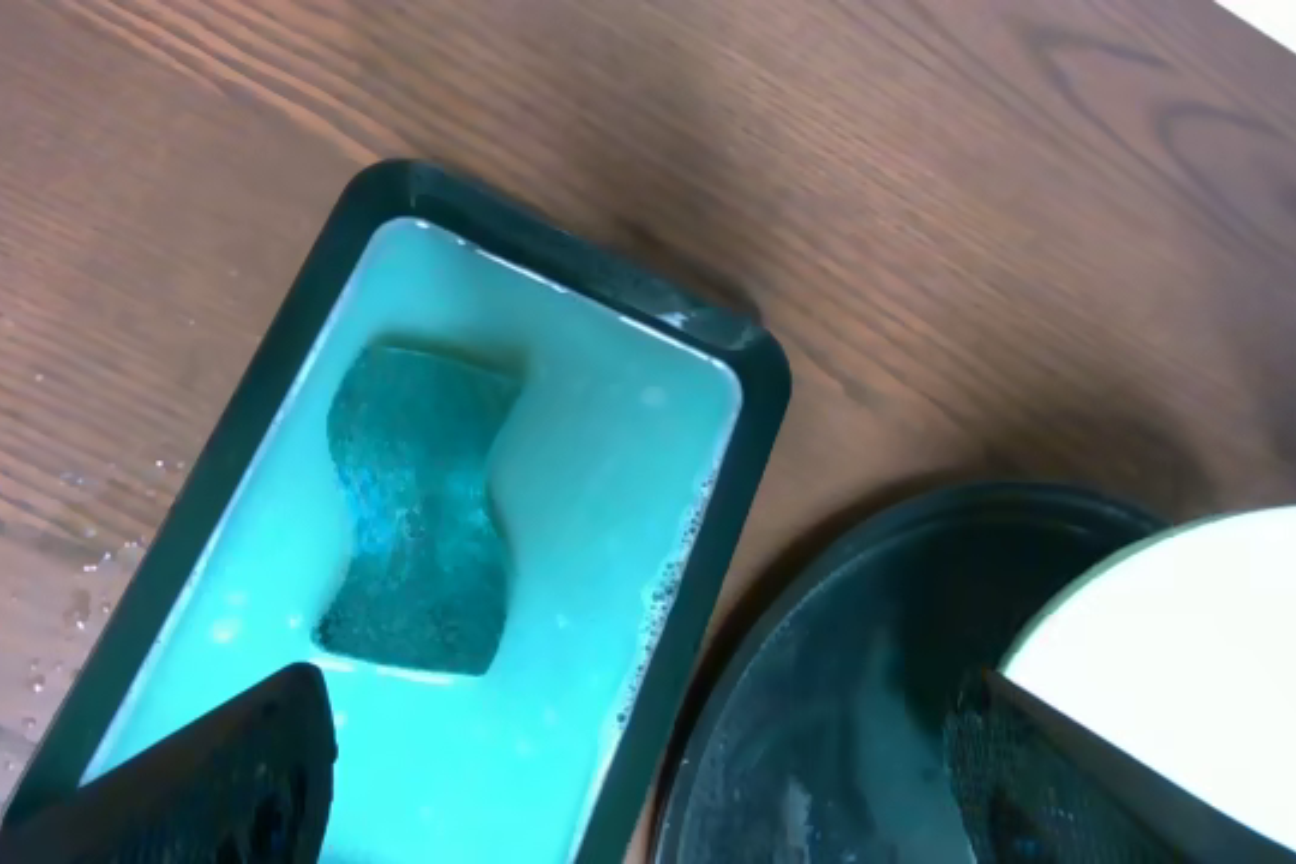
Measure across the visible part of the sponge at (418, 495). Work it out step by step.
True span: about 11.4 cm
Endpoints: (409, 666), (426, 352)
Span in the image = sqrt((426 - 409)^2 + (666 - 352)^2) = 314 px
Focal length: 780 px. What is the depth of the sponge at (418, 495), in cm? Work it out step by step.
Depth = focal length * true span / span in the image = 780 * 11.4 / 314 = 28.3 cm
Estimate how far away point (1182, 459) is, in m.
0.414
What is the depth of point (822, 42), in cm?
39.5
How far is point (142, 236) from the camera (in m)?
0.299
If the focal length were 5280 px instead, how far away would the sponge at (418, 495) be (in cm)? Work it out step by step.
Depth = focal length * true span / span in the image = 5280 * 11.4 / 314 = 191.7 cm
